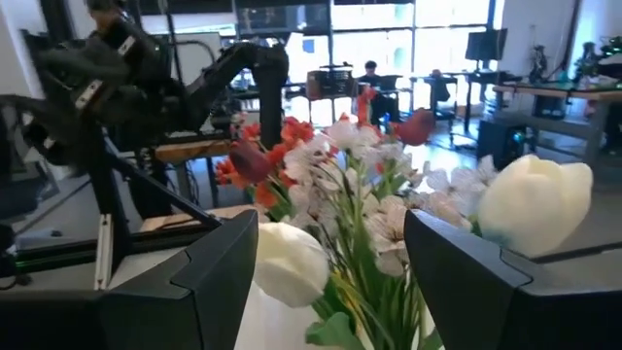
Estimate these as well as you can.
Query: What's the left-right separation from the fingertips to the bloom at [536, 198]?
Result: 87 mm right
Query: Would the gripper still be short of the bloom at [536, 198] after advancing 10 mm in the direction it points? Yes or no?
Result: yes
